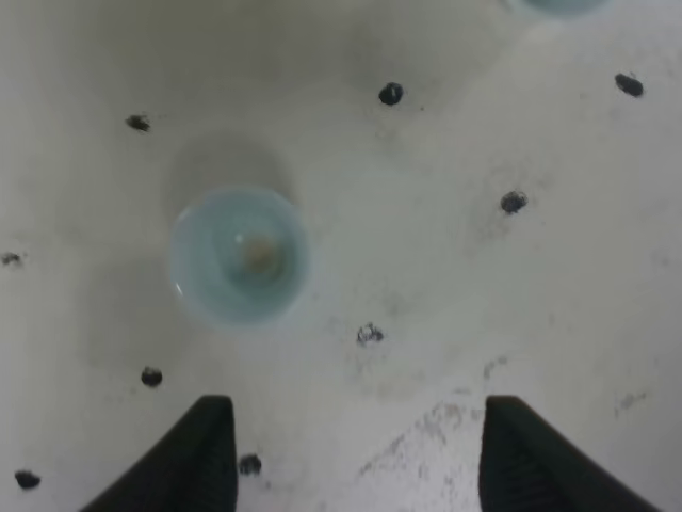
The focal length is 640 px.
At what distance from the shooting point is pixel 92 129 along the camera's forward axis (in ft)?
0.941

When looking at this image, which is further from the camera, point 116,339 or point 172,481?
point 116,339

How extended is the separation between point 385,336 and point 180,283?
95 millimetres

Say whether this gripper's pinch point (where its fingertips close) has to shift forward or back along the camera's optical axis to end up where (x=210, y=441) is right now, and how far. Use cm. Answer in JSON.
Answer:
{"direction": "back", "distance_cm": 2.2}

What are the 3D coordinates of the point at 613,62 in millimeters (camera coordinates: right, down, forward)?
(113, -84, 276)

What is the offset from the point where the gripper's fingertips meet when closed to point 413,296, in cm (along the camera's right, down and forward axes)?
(2.7, -1.4, 16.5)

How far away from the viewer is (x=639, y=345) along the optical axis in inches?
11.29

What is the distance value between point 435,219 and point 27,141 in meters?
0.183

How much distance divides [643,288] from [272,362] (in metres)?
0.167

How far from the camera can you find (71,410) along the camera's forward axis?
0.300 m

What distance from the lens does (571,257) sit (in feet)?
0.932

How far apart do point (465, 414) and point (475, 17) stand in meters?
0.173

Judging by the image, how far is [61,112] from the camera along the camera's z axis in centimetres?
28.6

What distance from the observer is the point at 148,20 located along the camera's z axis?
28.1 cm

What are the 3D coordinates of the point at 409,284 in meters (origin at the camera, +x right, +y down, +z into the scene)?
(0.028, 0.011, 0.288)

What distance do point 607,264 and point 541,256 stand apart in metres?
0.028

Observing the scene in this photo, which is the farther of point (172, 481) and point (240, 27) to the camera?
point (240, 27)

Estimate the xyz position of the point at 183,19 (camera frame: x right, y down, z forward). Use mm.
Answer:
(-70, -103, 281)

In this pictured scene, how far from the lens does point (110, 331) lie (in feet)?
0.970

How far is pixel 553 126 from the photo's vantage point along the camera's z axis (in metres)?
0.279

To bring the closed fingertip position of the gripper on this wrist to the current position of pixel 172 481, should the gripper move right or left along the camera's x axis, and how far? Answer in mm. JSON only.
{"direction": "left", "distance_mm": 27}

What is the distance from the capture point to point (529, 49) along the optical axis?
0.277m

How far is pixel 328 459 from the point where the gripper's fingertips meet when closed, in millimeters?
183

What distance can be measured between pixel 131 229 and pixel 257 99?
8.1cm
